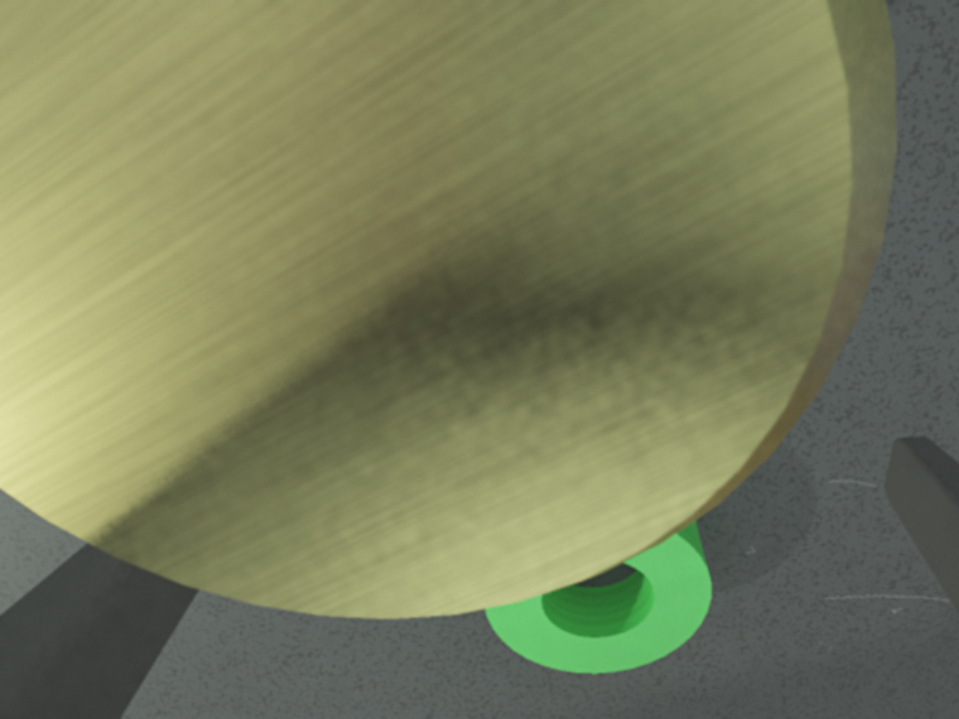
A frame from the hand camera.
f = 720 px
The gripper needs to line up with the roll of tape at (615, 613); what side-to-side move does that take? 1.3 cm to the right
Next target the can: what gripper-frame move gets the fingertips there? 1.0 cm to the left, 5.5 cm up, 6.3 cm back
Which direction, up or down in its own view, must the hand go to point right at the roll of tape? Down
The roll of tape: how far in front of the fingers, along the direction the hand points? 6.1 cm
